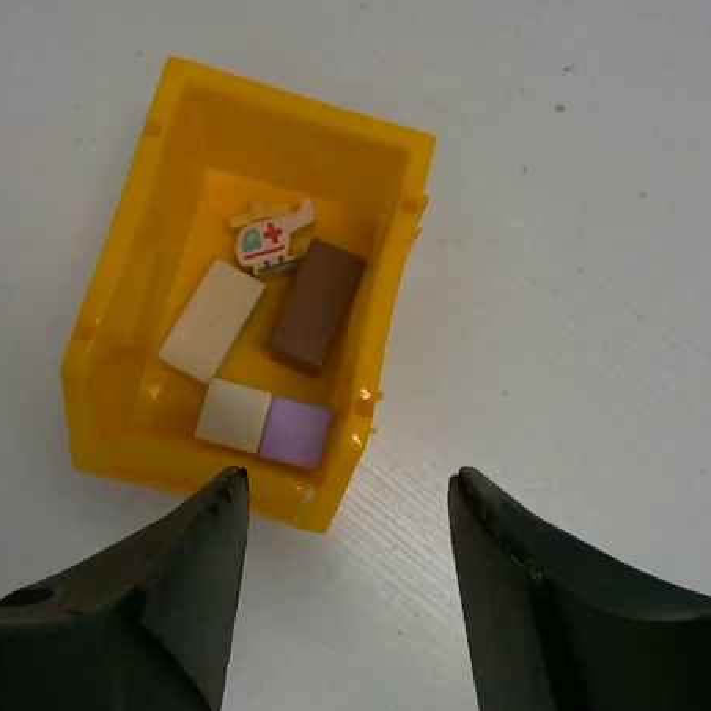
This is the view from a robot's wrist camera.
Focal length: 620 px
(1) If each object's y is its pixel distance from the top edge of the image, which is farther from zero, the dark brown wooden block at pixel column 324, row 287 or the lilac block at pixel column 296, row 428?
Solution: the lilac block
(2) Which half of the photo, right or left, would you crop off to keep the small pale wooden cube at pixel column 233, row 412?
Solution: right
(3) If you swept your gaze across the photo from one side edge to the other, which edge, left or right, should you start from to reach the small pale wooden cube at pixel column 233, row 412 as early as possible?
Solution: left
